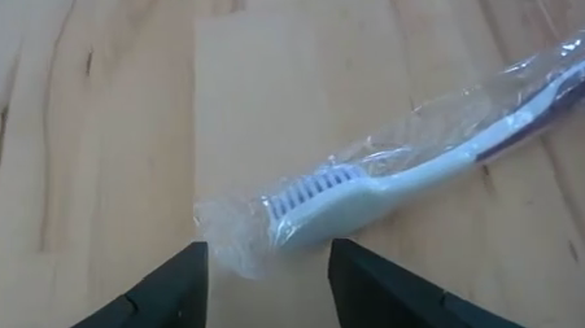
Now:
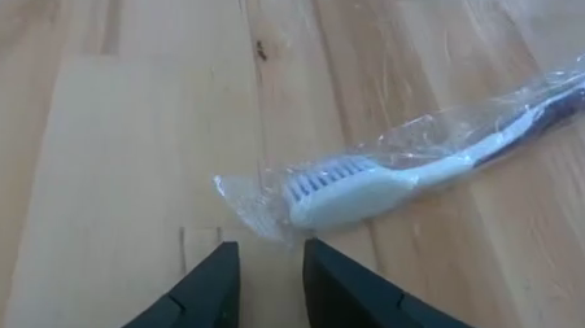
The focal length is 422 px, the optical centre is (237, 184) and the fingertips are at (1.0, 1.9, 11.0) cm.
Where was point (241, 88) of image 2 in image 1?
[376, 19]
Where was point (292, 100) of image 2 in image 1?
[433, 23]
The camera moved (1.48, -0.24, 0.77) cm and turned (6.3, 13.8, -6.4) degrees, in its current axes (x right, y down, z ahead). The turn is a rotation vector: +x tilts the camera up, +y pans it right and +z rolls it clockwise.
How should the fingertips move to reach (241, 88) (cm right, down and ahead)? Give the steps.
Match in image 1: (376, 19)
Lens distortion: small
Without the rotation = (376, 19) rotated by (-6.3, -13.8, 6.4) degrees = (280, 87)
Disparity in x = 280 - 241 = 39 px
Pixels from centre = 280 - 237 = 43 px
Depth = (focal length * move right - pixels from centre * move ahead) / disparity = (422 * 1.48 - 43 * 0.77) / 39 = (624.56 - 33.11) / 39 = 591.45 / 39 = 15.2 cm
Right of the camera = (x - centre x) * depth / focal length = (241 - 237) * 15.2 / 422 = 0.1 cm
Down from the camera = (y - centre y) * depth / focal length = (88 - 184) * 15.2 / 422 = -3.5 cm
From the fingertips = (right, down, depth) - fingertips = (0.1, -3.5, 15.2) - (1.0, 1.9, 11.0) = (-0.9, -5.4, 4.2) cm
Between the fingers? no
